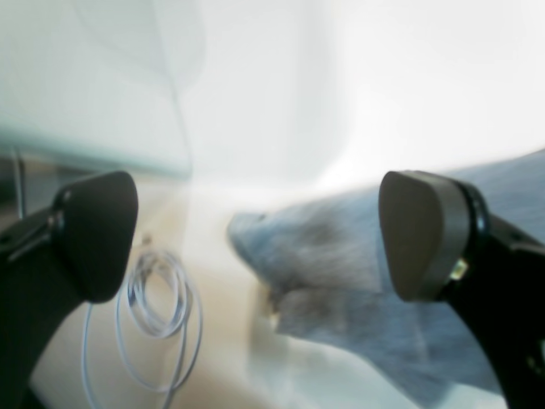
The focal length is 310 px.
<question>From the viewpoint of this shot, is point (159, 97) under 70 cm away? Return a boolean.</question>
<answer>True</answer>
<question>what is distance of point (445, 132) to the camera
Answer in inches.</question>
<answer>8.2 in.</answer>
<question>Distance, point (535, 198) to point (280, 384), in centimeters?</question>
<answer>23.3 cm.</answer>
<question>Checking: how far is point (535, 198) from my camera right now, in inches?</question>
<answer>7.0 in.</answer>
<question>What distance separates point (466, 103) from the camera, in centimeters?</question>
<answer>20.2 cm.</answer>
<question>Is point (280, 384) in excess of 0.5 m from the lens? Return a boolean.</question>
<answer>False</answer>
